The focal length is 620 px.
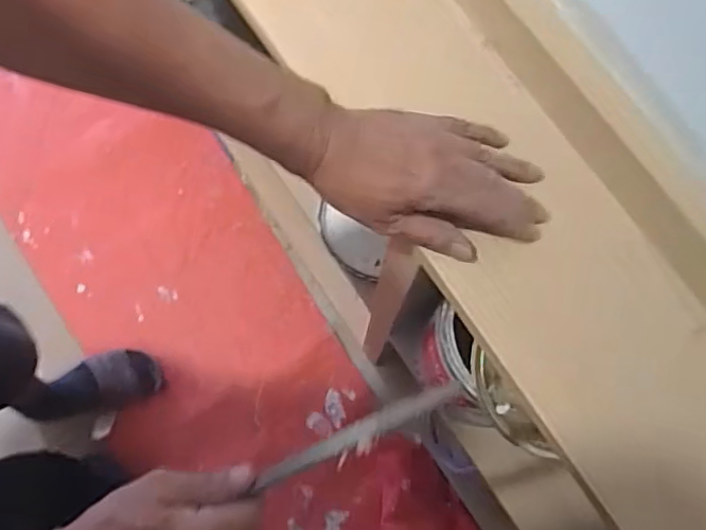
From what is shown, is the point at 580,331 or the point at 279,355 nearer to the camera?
the point at 580,331

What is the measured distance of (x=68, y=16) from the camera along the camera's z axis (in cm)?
28.8

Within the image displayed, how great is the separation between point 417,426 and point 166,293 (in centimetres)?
54.0

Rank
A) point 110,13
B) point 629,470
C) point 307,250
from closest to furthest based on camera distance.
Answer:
point 110,13
point 629,470
point 307,250

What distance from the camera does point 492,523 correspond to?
96.8 cm

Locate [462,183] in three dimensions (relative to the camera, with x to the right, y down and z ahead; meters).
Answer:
(0.070, -0.052, 0.398)

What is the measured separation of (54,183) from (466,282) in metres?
1.102

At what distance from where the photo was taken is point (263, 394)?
117.1 centimetres

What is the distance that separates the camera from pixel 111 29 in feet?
0.988

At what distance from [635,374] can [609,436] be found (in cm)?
4.4

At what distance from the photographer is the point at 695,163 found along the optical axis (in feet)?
1.283

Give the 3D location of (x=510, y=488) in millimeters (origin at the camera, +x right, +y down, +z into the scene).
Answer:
(178, 252, 703)

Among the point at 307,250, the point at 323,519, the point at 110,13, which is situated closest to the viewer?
the point at 110,13

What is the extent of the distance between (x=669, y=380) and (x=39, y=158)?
1.255 metres

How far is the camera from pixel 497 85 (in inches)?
18.69

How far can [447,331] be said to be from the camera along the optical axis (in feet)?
1.846

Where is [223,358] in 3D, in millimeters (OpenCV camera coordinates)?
(-249, 180, 1193)

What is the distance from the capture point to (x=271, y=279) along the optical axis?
122.9 centimetres

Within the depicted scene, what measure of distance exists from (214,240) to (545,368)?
91.8 cm

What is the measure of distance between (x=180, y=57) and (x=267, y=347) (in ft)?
3.024

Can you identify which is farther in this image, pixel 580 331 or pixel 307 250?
pixel 307 250

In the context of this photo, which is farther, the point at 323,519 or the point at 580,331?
the point at 323,519

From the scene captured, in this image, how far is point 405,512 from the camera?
1.062 metres
